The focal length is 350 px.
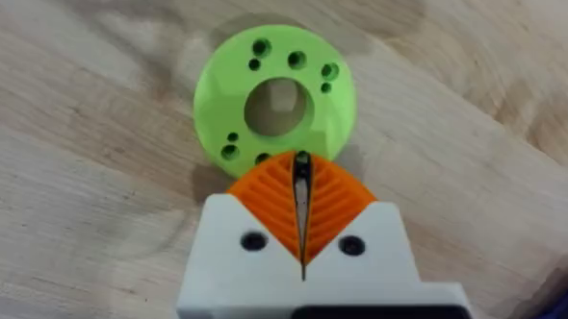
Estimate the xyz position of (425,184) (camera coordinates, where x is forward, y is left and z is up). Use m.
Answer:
(0.251, -0.101, -0.018)

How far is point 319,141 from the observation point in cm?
20.7

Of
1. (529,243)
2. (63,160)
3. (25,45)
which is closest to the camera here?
(25,45)

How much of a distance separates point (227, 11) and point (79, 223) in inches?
5.87

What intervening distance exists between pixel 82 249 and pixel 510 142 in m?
0.30

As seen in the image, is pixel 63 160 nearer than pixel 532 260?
Yes

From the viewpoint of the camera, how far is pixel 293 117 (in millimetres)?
208

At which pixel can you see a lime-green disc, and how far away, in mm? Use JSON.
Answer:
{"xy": [271, 53], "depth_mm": 192}

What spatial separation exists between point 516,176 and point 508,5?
0.13 m

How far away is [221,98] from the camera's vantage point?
0.637 feet

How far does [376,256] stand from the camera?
11.7 centimetres

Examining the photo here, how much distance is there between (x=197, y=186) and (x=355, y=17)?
0.14 meters

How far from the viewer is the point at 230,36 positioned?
0.629ft

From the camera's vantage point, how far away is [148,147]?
0.668 feet

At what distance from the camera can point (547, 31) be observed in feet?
0.75

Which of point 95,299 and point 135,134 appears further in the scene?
point 95,299

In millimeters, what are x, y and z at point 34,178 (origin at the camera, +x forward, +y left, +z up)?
(197, 137, -10)

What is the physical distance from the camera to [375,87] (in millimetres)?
219
